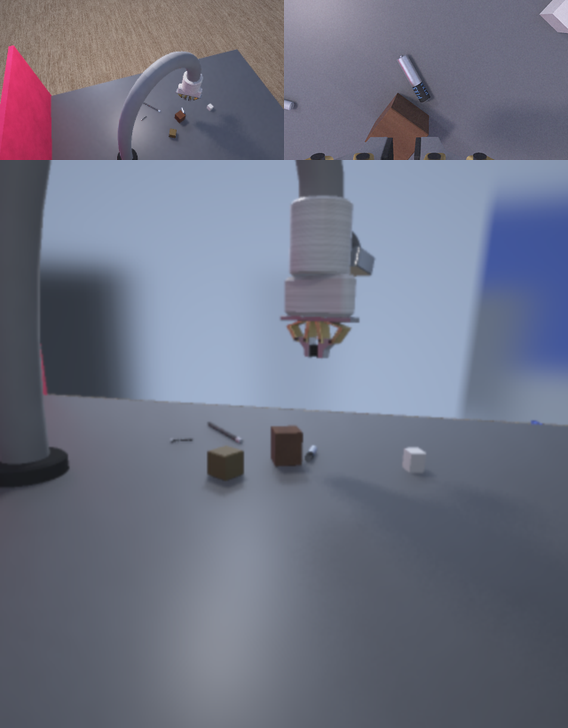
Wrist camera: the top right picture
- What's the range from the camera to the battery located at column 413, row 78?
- Along the camera's viewing axis, the battery located at column 413, row 78 is 9 inches out.
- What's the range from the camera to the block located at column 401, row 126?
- Along the camera's viewing axis, the block located at column 401, row 126 is 8 inches out.
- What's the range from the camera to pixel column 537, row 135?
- Along the camera's viewing axis, pixel column 537, row 135 is 10 inches out.
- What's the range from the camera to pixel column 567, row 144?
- Along the camera's viewing axis, pixel column 567, row 144 is 10 inches out.
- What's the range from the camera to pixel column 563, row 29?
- Along the camera's viewing axis, pixel column 563, row 29 is 9 inches out.
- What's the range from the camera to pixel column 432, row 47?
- Along the camera's viewing axis, pixel column 432, row 47 is 9 inches out.
